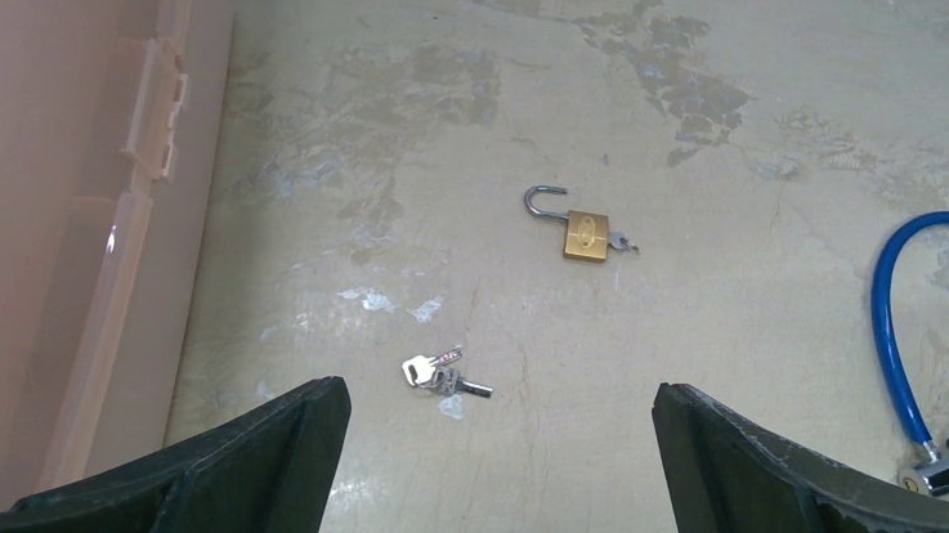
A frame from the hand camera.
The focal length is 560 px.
[request] If a scanner read this picture from top to bottom, which of the key seen at (420, 367) or the brass padlock seen at (587, 240) would get scanned last?
[reply] The key
[request] Which way should a virtual pan shift the view, left or right, so that the translucent pink plastic box seen at (102, 59) drifts toward the centre?
[reply] Left
[request] To grab the brass padlock seen at (587, 240), should the gripper head left or right in the camera's view?
[reply] Right
[request] Which appears later when sweeping across the photo from right to left, the brass padlock seen at (587, 240) or the key seen at (420, 367)?
[reply] The key
